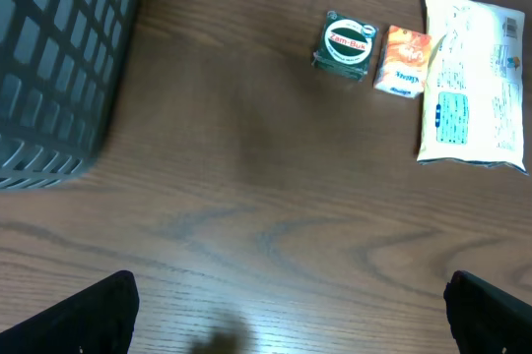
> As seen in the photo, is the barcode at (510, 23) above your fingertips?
yes
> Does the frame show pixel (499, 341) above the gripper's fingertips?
no
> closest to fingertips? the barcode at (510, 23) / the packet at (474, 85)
the packet
